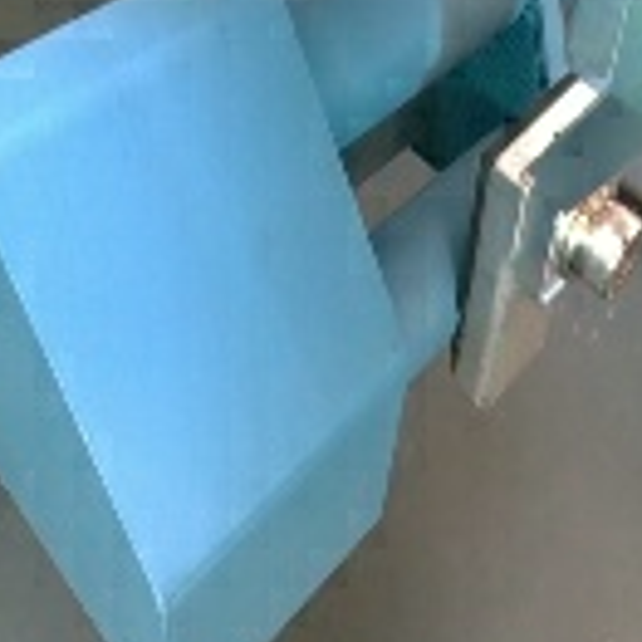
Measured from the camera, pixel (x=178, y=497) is 9.5 centimetres away.
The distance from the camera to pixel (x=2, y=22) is 25.3 centimetres.
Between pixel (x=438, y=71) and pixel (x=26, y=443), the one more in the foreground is pixel (x=26, y=443).
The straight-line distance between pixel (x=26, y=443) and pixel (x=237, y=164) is 4.3 centimetres.
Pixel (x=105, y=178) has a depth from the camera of 9.8 centimetres.
